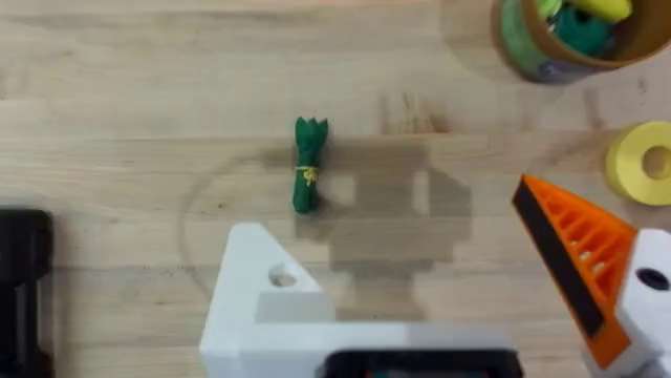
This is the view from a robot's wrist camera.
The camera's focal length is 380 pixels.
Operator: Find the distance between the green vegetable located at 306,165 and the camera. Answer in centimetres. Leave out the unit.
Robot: 40.8
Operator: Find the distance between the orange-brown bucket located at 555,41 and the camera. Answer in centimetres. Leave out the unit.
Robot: 34.3
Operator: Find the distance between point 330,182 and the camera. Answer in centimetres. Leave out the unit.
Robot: 42.2
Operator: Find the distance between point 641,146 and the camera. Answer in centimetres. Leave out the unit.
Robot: 40.2
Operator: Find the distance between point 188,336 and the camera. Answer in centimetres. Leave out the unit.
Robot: 40.9
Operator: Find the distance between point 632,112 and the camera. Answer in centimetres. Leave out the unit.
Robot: 43.1
